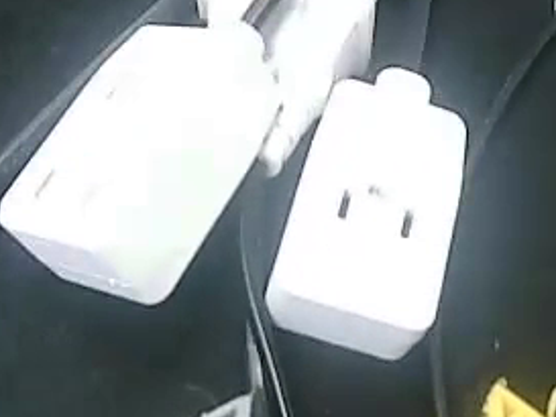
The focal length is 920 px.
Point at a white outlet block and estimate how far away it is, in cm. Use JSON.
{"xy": [367, 212], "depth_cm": 17.1}
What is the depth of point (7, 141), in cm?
18.6
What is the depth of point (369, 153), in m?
0.18
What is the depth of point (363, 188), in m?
0.17
